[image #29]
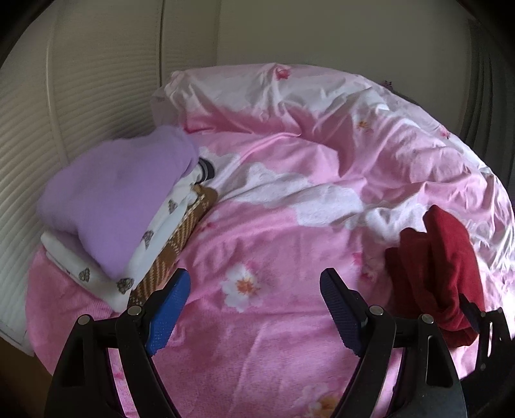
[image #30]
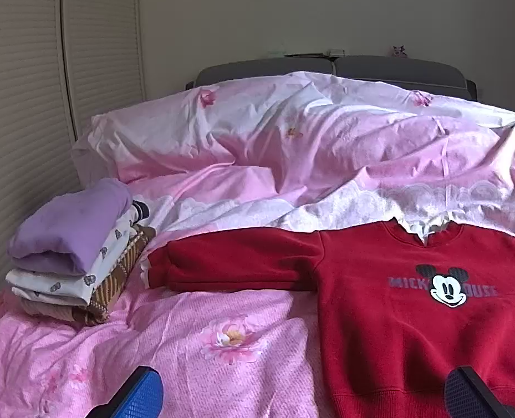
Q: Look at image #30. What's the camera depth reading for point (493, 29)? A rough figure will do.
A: 1859 millimetres
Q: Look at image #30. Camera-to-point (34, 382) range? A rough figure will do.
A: 385 millimetres
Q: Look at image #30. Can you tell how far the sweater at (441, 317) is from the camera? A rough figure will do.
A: 372 millimetres
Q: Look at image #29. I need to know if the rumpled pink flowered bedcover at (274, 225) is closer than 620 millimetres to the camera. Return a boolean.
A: true
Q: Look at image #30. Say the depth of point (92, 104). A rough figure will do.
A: 1819 millimetres
